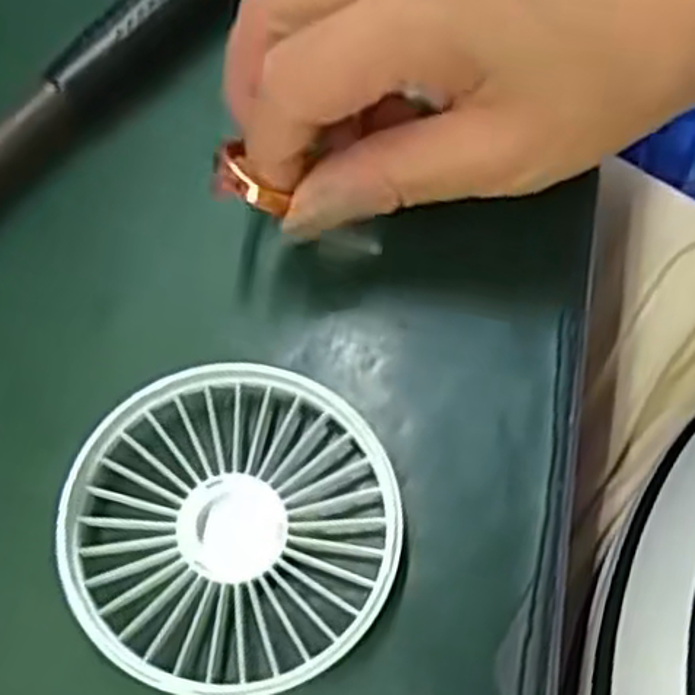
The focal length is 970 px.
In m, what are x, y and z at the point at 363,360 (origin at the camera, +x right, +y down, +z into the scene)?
(0.005, 0.005, 0.285)

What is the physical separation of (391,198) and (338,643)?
11.8 centimetres

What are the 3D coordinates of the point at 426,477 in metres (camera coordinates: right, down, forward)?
(0.022, 0.037, 0.267)

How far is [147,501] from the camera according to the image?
0.861 ft

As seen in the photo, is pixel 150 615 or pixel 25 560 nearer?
pixel 150 615

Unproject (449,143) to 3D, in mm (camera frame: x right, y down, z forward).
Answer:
(26, -50, 252)

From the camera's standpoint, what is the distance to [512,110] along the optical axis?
9.57 inches

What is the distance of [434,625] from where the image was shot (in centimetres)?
25.2

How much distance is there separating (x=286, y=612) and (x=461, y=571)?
0.159 ft

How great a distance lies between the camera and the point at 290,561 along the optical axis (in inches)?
9.99

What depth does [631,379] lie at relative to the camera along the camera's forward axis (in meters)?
0.45

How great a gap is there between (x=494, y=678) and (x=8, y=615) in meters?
0.14

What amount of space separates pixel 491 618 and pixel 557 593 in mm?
19

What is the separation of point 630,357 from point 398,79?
253 mm

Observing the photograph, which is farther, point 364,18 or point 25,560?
point 25,560

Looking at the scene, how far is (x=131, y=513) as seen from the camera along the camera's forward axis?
0.26m

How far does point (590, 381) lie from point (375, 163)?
23.1 centimetres

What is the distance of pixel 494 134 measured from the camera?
0.25 metres

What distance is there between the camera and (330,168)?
259 millimetres

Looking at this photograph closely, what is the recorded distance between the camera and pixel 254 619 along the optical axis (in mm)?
248
